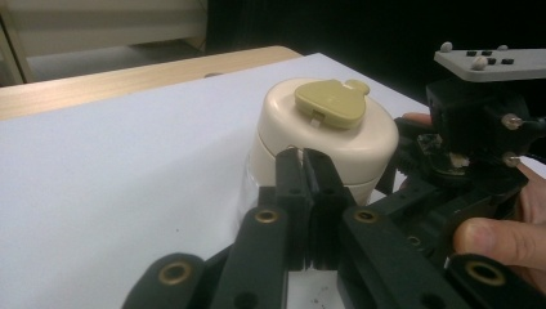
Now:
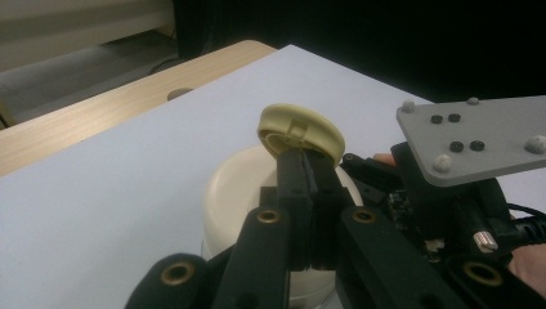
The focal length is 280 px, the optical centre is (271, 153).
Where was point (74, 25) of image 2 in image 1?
[113, 23]
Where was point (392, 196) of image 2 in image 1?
[420, 136]
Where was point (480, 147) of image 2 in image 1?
[510, 61]
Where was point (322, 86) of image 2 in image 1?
hidden
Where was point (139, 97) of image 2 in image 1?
[175, 73]
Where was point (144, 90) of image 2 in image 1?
[180, 69]
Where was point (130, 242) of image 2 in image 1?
[160, 178]
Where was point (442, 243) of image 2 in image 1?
[467, 161]
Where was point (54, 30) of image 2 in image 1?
[95, 25]
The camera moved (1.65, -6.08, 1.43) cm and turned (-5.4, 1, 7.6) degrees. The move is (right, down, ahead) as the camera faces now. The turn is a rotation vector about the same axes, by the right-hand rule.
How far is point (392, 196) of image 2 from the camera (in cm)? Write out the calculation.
In image 1: (420, 136)
Lens distortion: small
With the camera's turn undone = (420, 136) rotated by (5.4, -1, -7.6) degrees = (410, 90)
Shift in y = 90 - 196 = -106 px
Pixels from centre = 90 - 153 = -63 px
Depth = (focal length * move down - pixels from centre * move ahead) / shift = (280 * (-6.08) - (-63) * 1.43) / (-106) = (-1702.4 - (-90.09)) / (-106) = -1612.31 / (-106) = 15.2 cm
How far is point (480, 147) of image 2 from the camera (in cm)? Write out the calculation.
In image 1: (510, 61)
Lens distortion: small
With the camera's turn undone = (510, 61) rotated by (5.4, -1, -7.6) degrees = (495, 1)
Shift in y = 1 - 147 = -146 px
Pixels from centre = 1 - 153 = -152 px
Depth = (focal length * move down - pixels from centre * move ahead) / shift = (280 * (-6.08) - (-152) * 1.43) / (-146) = (-1702.4 - (-217.36)) / (-146) = -1485.04 / (-146) = 10.2 cm
